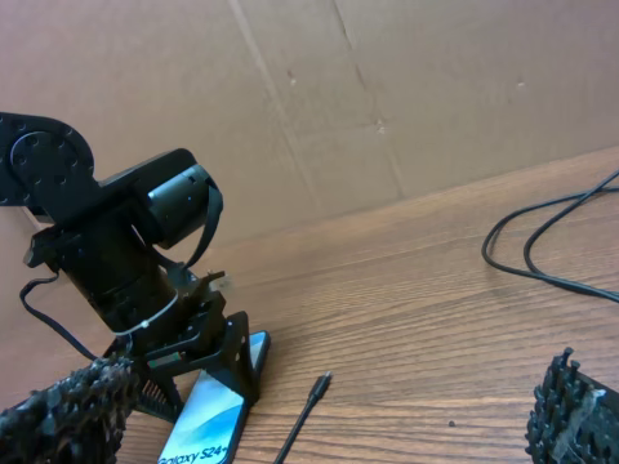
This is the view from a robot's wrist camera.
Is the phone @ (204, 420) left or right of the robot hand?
left
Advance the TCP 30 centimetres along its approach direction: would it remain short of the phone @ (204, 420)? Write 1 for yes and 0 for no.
0
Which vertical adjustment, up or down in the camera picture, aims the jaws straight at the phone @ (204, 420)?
down
